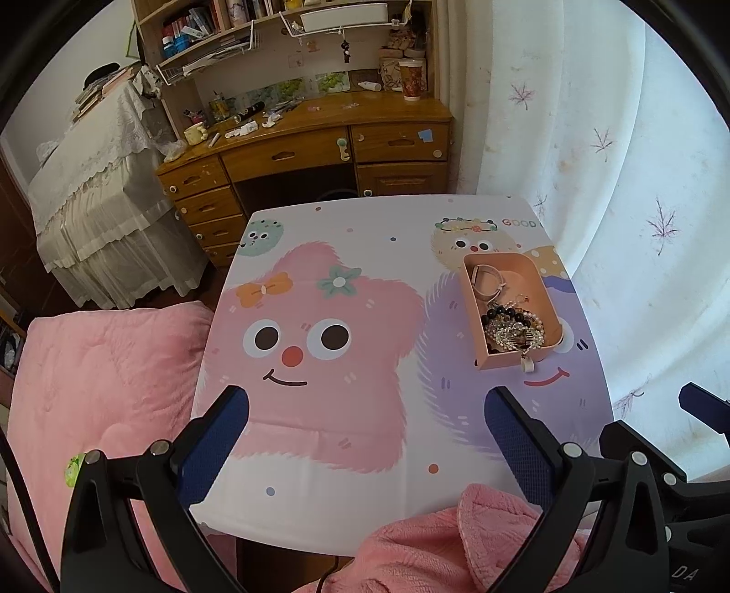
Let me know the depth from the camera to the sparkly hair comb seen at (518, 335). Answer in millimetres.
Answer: 354 millimetres.
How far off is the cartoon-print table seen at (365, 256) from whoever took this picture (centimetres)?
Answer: 50.1 centimetres.
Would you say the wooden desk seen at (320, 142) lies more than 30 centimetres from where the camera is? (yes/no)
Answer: Yes.
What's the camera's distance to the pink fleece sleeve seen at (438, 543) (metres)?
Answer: 0.199 metres.
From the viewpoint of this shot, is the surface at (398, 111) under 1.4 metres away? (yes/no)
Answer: Yes.
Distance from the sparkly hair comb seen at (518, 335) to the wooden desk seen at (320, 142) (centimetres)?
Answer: 85.4 centimetres.
